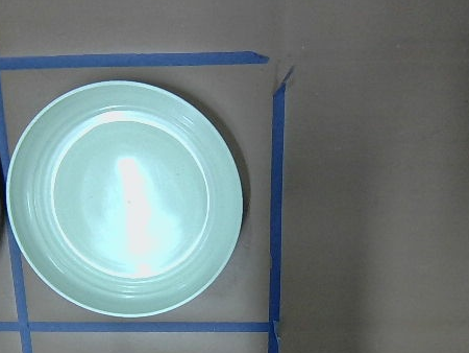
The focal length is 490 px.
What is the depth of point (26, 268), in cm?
44.7
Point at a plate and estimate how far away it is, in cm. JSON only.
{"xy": [126, 202], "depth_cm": 42.3}
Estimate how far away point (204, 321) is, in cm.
45.6
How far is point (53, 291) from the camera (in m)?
0.452
